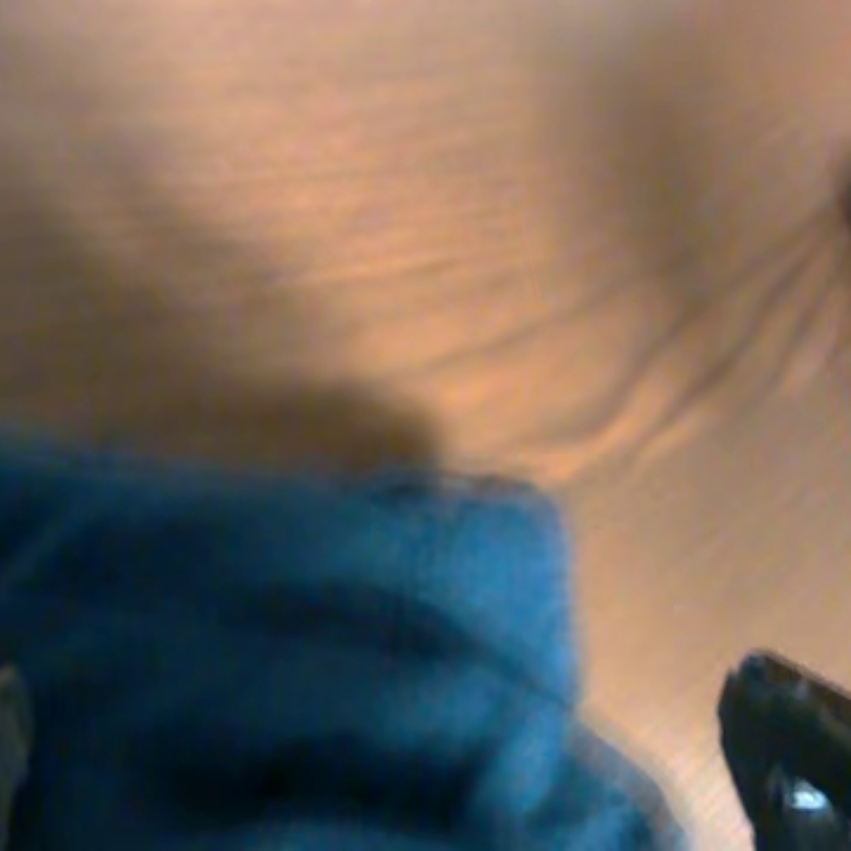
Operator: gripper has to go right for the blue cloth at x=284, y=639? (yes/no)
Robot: No
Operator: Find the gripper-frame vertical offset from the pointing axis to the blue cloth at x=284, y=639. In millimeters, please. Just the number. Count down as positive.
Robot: 25
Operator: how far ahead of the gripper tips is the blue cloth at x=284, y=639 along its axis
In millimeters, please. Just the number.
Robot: 39
